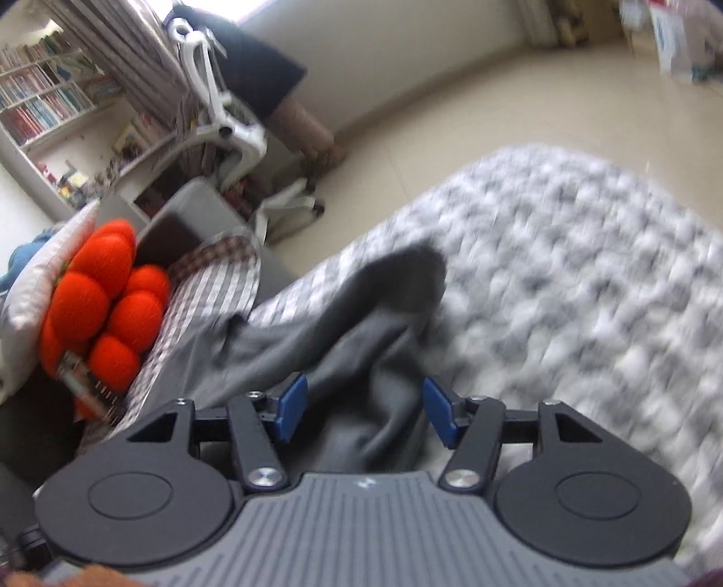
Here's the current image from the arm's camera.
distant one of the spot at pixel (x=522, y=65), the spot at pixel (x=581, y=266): the spot at pixel (x=522, y=65)
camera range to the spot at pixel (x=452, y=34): 1415 mm
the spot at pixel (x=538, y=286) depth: 169 mm
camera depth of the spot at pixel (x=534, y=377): 141 mm
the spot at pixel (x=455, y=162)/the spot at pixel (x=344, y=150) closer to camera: the spot at pixel (x=455, y=162)
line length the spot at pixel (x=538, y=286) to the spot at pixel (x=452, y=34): 1989 mm
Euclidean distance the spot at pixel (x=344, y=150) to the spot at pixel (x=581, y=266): 1764 mm
